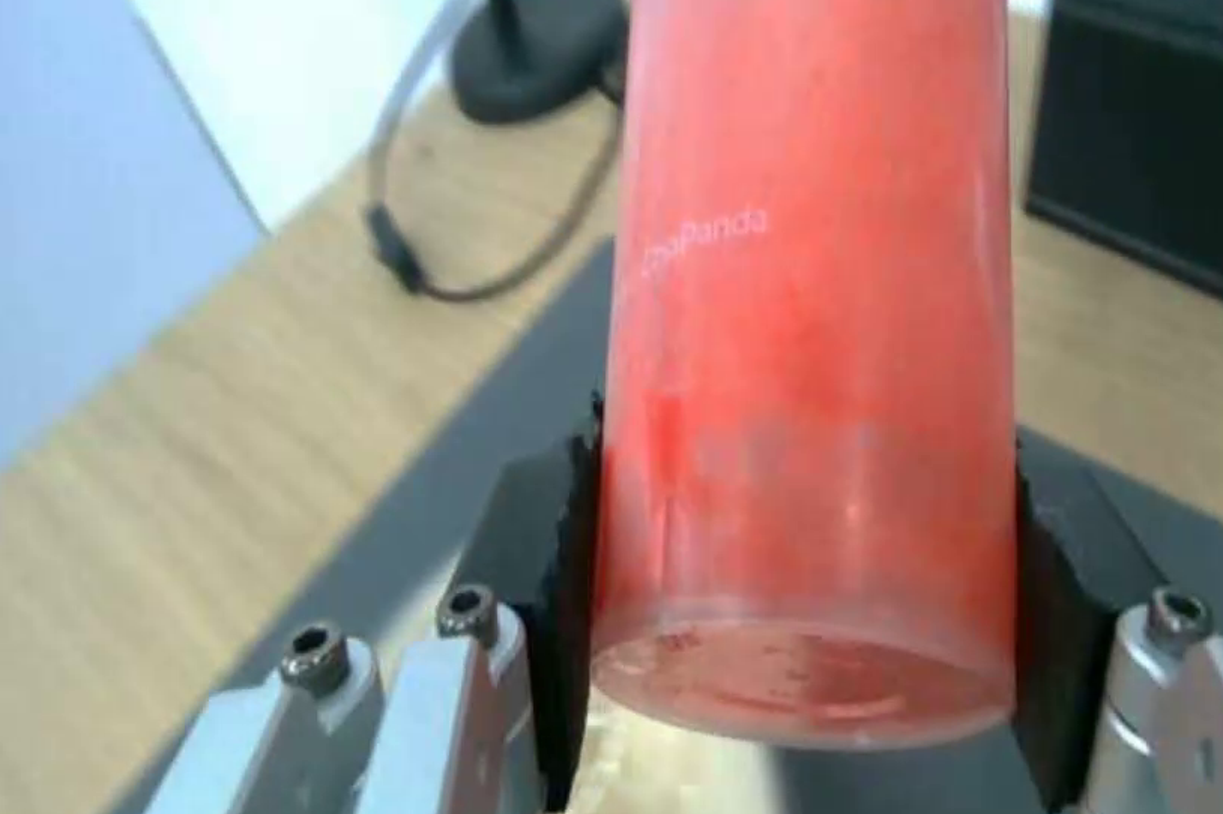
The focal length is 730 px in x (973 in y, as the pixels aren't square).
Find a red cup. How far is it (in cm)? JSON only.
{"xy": [806, 538], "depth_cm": 8.9}
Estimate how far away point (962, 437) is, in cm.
9.6
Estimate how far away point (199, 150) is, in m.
0.750
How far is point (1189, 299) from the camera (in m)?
0.335
